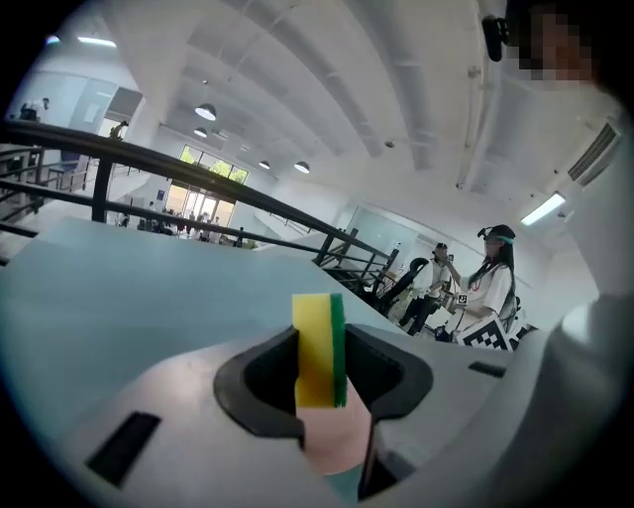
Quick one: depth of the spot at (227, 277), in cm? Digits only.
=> 41.9
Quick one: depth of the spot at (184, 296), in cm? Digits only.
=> 26.7
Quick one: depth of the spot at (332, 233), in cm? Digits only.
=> 127.2
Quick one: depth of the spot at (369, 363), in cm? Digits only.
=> 6.4
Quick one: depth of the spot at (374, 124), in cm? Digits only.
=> 283.3
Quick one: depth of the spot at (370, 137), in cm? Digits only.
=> 333.4
